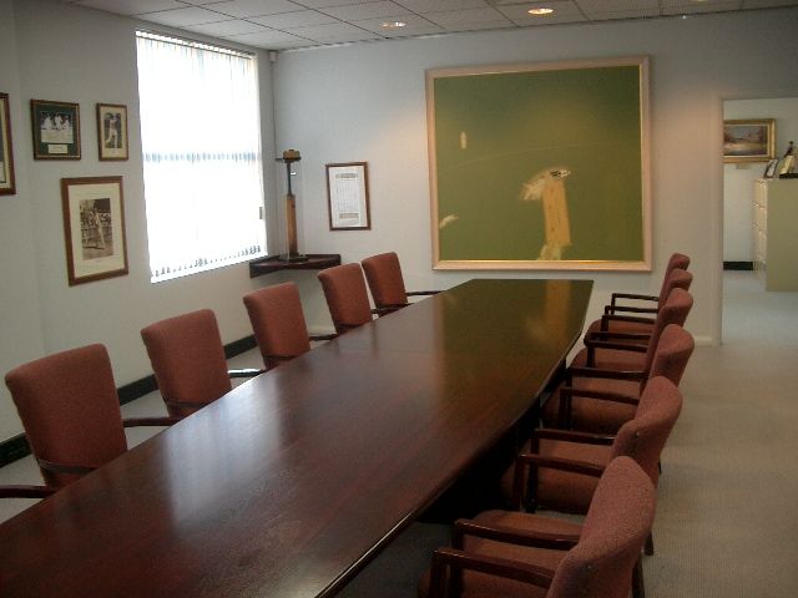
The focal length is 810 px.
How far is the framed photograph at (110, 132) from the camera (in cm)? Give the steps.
Edge pixels: (111, 103), (114, 161)
Real size ≈ 38.6 cm
Size in pixels = √((114 - 111)² + (161 - 103)²) = 58 px
Depth = focal length × real size / size in pixels = 810 × 38.6 / 58 = 539.1 cm
